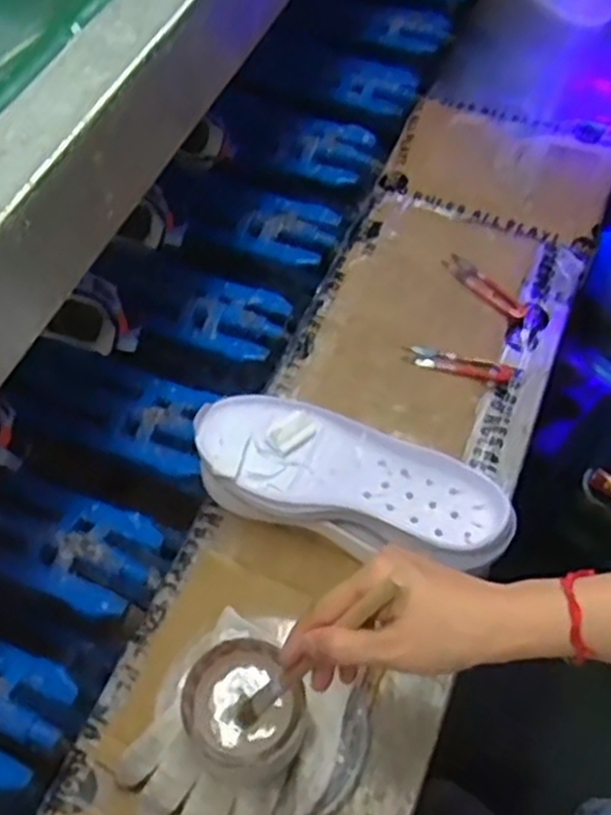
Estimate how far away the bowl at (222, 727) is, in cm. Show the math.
Opposite edges: (244, 637), (244, 785)
Real size ≈ 10.1 cm
Size in pixels = 785 - 637 = 148 px
Focal length ≈ 800 px
Depth = focal length * real size / size in pixels = 800 * 10.1 / 148 = 54.6 cm
